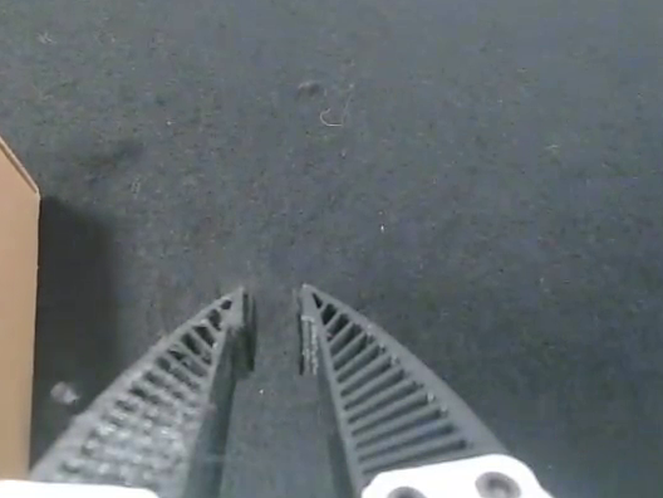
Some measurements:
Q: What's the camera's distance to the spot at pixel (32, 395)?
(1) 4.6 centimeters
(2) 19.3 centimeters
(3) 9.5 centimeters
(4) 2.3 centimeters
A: (2) 19.3 centimeters
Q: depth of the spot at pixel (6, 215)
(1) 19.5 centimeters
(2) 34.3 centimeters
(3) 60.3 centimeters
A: (1) 19.5 centimeters
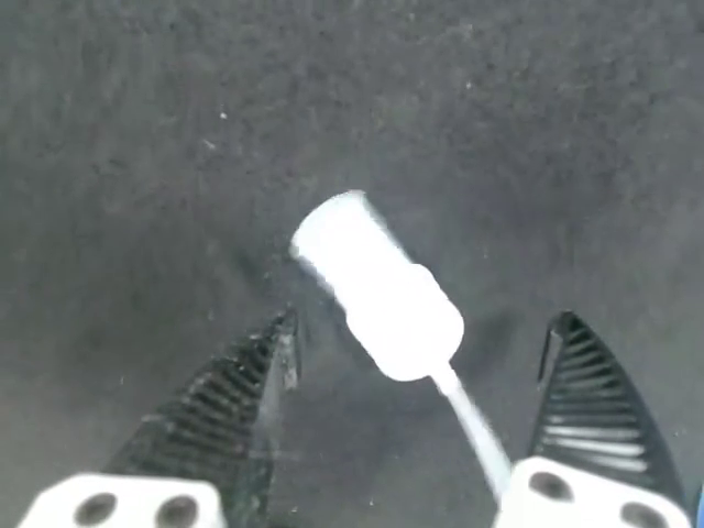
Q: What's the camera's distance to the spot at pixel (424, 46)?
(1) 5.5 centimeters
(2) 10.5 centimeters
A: (2) 10.5 centimeters
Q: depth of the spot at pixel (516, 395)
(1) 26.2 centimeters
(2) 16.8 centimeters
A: (2) 16.8 centimeters
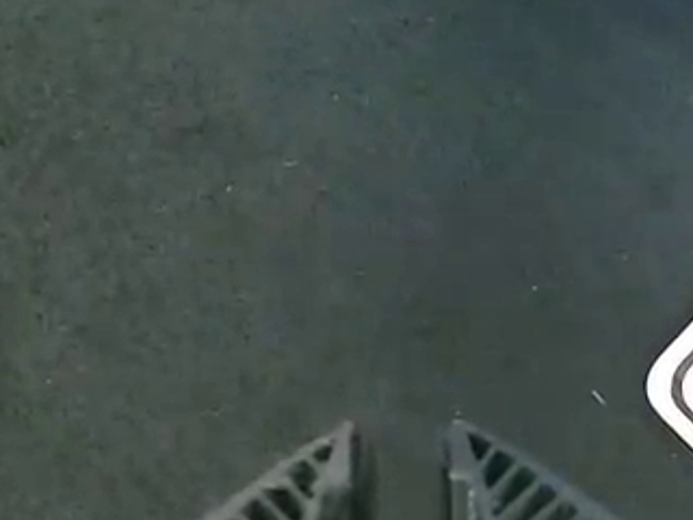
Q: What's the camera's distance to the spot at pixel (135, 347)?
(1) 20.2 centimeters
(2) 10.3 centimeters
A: (1) 20.2 centimeters
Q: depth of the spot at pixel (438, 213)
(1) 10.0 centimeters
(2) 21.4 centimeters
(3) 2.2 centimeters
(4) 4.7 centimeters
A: (2) 21.4 centimeters
